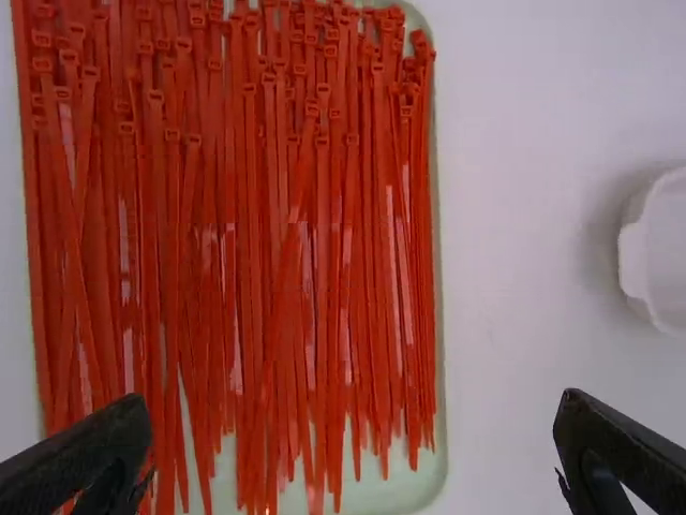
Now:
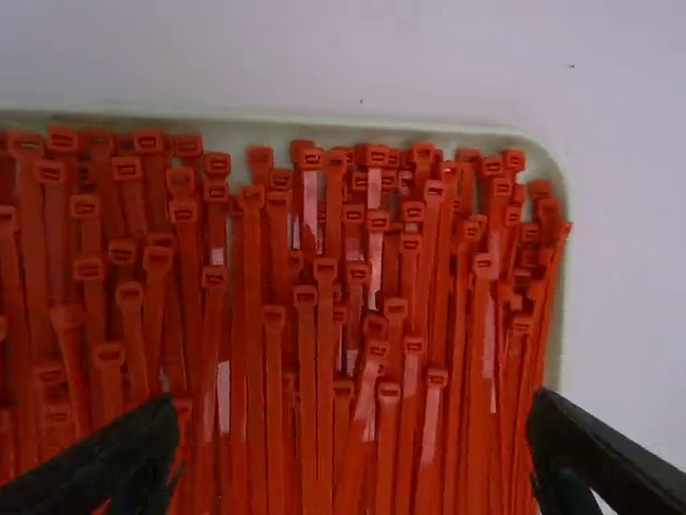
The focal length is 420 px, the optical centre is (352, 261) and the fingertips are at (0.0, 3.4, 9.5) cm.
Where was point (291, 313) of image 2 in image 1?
[260, 88]
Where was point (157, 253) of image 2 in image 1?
[182, 42]
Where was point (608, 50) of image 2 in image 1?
out of view
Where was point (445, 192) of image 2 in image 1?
[351, 24]
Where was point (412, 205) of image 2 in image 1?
[331, 31]
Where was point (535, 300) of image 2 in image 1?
[414, 95]
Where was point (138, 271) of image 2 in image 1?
[172, 53]
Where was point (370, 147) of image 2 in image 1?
out of view
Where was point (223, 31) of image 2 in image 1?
out of view
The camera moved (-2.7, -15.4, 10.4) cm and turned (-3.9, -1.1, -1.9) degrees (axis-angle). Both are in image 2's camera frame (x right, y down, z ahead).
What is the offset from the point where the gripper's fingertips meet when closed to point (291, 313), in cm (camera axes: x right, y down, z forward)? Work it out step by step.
Match in image 1: (260, 88)
Lens distortion: small
Corrected for the turn = (260, 88) rotated by (3.9, 1.1, 1.9) degrees = (272, 51)
Parallax in y = 51 - 313 = -262 px
Pixels from centre = 51 - 261 = -210 px
Depth = (focal length * move down - pixels from centre * move ahead) / parallax = (420 * (-15.4) - (-210) * 10.4) / (-262) = (-6468 - (-2184)) / (-262) = -4284 / (-262) = 16.4 cm
Right of the camera = (x - centre x) * depth / focal length = (291 - 352) * 16.4 / 420 = -2.4 cm
Down from the camera = (y - centre y) * depth / focal length = (313 - 261) * 16.4 / 420 = 2.0 cm
Offset = (right, down, depth) - fingertips = (-2.4, 2.0, 16.4) - (0.0, 3.4, 9.5) = (-2.4, -1.4, 6.9) cm
Would closing now pinch that exact spot? no
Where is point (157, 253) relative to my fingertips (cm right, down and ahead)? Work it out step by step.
Match in image 1: (182, 42)
Lens distortion: small
Corrected for the turn = (182, 42) rotated by (3.9, 1.1, 1.9) degrees = (193, 0)
Parallax in y = 0 - 253 = -253 px
Pixels from centre = 0 - 261 = -261 px
Depth = (focal length * move down - pixels from centre * move ahead) / parallax = (420 * (-15.4) - (-261) * 10.4) / (-253) = (-6468 - (-2714.4)) / (-253) = -3753.6 / (-253) = 14.8 cm
Right of the camera = (x - centre x) * depth / focal length = (157 - 352) * 14.8 / 420 = -6.9 cm
Down from the camera = (y - centre y) * depth / focal length = (253 - 261) * 14.8 / 420 = -0.3 cm
Offset = (right, down, depth) - fingertips = (-6.9, -0.3, 14.8) - (0.0, 3.4, 9.5) = (-6.9, -3.7, 5.3) cm
Would closing now pinch that exact spot? no
